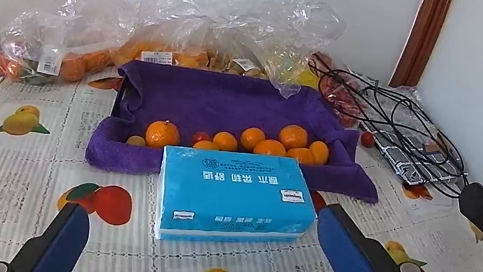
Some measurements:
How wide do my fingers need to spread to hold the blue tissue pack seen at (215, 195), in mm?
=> About 93 millimetres
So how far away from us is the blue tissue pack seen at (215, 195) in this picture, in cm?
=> About 27.7 centimetres
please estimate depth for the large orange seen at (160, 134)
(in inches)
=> About 14.3 inches
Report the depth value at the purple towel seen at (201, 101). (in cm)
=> About 49.5 centimetres
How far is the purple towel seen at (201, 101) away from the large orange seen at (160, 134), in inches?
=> About 5.9 inches
